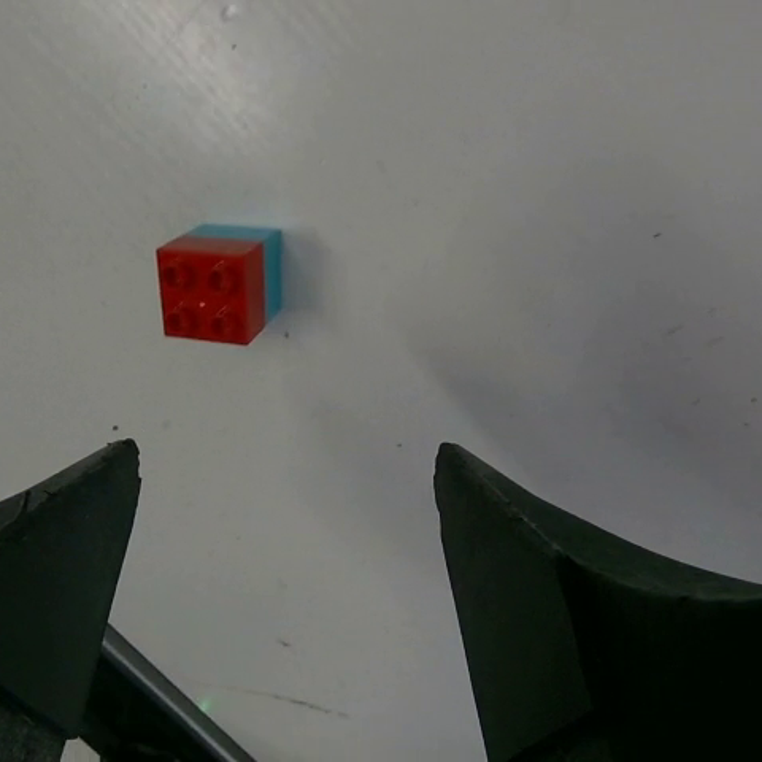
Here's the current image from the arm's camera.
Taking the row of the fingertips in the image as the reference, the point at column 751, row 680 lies below it.
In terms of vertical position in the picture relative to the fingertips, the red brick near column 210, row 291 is further up.
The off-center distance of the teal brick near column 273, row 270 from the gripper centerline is 0.7 cm to the left.
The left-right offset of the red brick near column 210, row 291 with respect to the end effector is 2.7 cm to the left.
